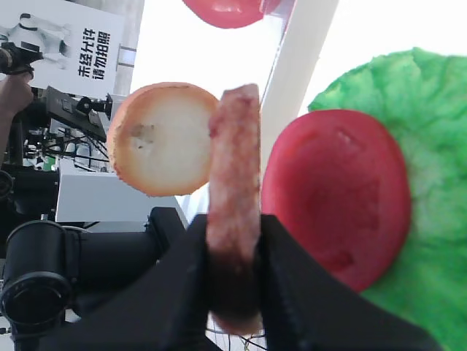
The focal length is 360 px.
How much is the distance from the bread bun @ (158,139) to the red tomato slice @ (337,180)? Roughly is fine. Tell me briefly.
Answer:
Best guess: 15 cm.
